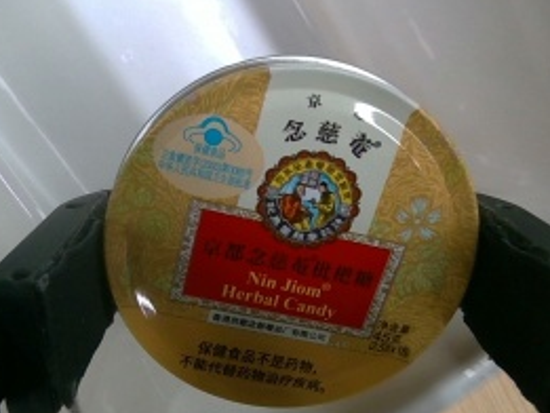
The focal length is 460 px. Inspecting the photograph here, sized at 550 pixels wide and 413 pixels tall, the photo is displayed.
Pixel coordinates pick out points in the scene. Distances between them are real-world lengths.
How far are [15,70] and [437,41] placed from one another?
0.598 feet

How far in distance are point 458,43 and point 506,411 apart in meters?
0.192

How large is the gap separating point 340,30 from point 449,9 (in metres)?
0.046

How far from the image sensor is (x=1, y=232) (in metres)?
0.191

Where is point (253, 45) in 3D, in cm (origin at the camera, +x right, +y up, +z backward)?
(-1.0, 7.1, -20.1)

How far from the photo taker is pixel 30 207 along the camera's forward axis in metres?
0.192

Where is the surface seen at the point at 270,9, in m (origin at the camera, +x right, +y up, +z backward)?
(-0.002, 0.087, -0.200)

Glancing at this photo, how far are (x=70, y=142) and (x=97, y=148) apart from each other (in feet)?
0.039

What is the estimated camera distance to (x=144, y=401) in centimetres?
21.7

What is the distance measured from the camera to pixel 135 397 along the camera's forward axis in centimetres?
21.5

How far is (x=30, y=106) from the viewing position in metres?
0.187

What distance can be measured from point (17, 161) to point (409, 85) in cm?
17.9

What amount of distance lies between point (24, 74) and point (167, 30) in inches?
2.50

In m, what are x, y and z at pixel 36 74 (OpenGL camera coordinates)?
(-0.101, 0.056, -0.185)

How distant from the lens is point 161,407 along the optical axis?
0.219 m

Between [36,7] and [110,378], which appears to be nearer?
[36,7]

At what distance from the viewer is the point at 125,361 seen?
8.32 inches

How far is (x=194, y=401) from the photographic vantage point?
8.67 inches

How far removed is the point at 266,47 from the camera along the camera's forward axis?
0.662 feet
